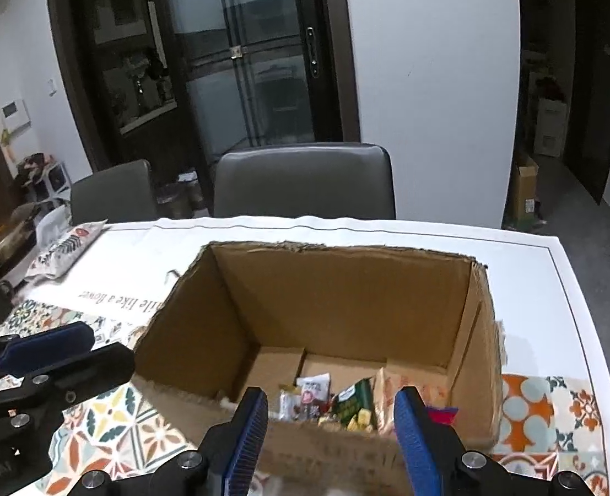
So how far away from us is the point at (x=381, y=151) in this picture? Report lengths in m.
0.593 m.

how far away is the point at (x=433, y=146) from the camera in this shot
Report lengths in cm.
118.9 cm.

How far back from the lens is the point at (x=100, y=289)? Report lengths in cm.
56.4 cm.

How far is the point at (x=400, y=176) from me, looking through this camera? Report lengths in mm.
1303 mm.

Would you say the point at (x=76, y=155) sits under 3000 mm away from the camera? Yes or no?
Yes.

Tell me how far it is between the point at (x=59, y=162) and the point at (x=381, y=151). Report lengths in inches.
83.9 in.

